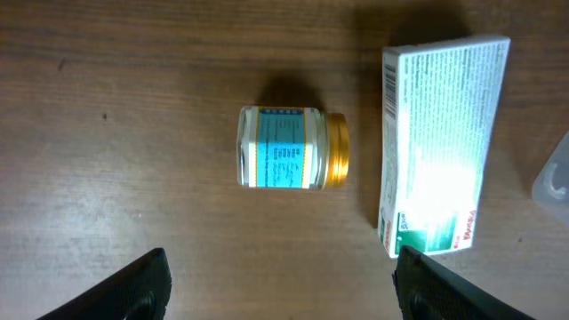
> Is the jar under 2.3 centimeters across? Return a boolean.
False
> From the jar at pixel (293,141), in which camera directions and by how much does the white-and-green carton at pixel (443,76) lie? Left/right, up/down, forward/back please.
Right: 6.8 centimeters; up: 3.0 centimeters; forward: 0.2 centimeters.
